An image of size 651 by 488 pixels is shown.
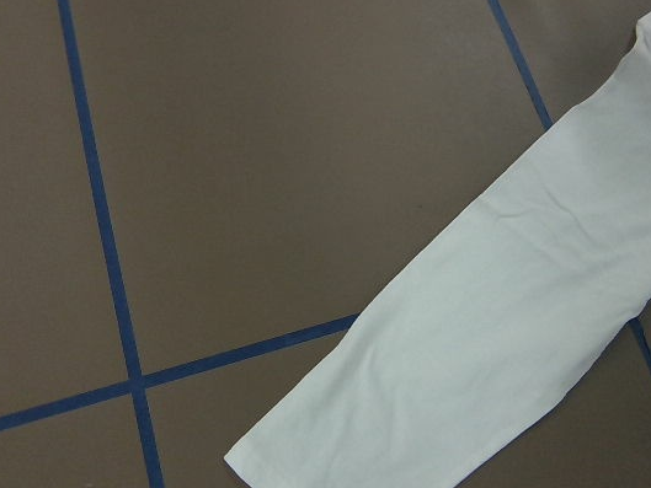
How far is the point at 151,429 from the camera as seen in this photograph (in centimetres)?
42.9

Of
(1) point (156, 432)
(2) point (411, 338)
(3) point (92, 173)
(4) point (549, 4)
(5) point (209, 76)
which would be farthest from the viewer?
(4) point (549, 4)

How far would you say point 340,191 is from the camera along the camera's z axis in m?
0.49

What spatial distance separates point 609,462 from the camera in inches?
17.26

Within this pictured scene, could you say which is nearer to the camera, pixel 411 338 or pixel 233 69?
pixel 411 338

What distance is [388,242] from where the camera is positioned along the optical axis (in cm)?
48.3

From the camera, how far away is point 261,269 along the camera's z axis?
1.541 ft

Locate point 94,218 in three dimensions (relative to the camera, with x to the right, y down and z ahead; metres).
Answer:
(-0.189, -0.021, 0.475)

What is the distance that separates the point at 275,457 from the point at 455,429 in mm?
139

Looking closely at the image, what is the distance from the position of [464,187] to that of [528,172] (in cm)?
6.1

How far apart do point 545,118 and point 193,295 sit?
0.35 metres

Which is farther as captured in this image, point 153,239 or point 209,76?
point 209,76

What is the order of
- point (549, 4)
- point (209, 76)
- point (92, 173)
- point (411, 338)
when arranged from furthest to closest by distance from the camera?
point (549, 4) → point (209, 76) → point (92, 173) → point (411, 338)

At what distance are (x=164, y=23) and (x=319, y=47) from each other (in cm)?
14.4

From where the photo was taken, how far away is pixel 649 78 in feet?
1.79

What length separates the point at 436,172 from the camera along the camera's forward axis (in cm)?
50.5

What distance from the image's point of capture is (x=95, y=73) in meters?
0.51

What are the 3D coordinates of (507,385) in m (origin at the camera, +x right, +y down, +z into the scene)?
(0.144, 0.112, 0.449)

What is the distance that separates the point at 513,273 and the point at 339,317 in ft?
0.50

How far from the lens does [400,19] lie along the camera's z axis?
55.0 cm

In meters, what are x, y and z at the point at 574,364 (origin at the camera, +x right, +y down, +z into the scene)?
(0.200, 0.097, 0.454)

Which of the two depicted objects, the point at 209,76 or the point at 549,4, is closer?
the point at 209,76

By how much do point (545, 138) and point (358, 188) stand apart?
0.596ft
